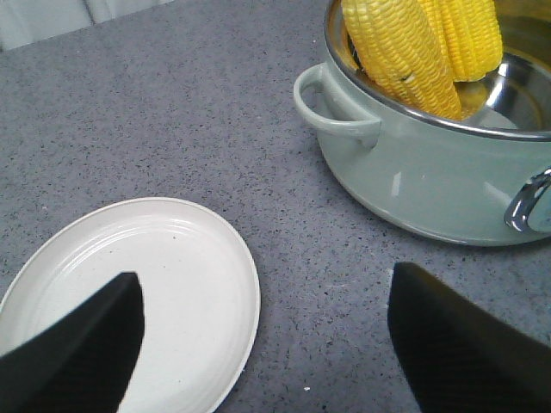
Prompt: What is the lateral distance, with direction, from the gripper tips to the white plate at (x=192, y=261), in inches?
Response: left: 2.3 in

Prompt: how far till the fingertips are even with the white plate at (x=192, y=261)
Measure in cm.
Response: approx. 20.9 cm

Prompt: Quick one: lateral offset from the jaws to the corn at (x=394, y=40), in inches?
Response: right: 3.2 in

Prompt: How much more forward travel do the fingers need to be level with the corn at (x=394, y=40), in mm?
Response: approx. 171 mm

